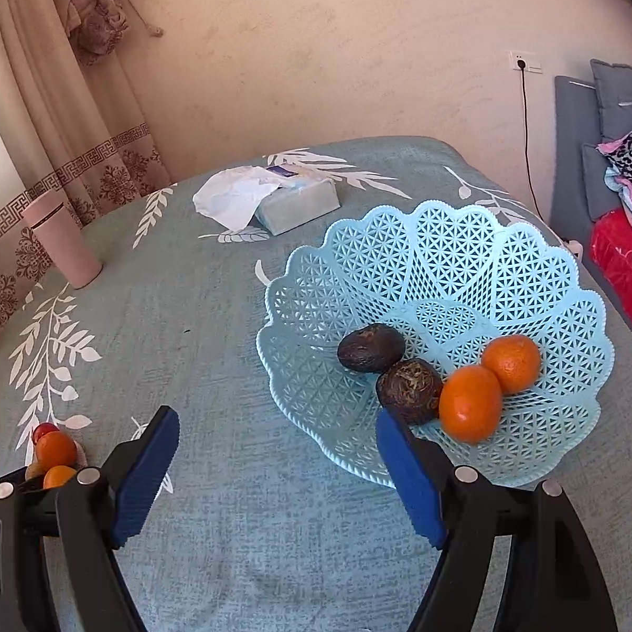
(1) Jaw opening for the brownish fruit at [375, 346]?
A) 13.4 cm B) 6.2 cm C) 2.9 cm
Solution: C
(2) Could you tell me how far apart the basket at [442, 273] and the brownish fruit at [375, 346] really are?
A) 17.4 cm B) 3.5 cm C) 10.2 cm D) 6.0 cm
Solution: C
(3) distance camera the brownish fruit at [375, 346]
A) 29.7 cm B) 18.4 cm
Solution: B
(4) Tell me how far into the scene the orange at [471, 394] sits, measured from the camera.
A) 9.2 cm B) 13.7 cm
Solution: B
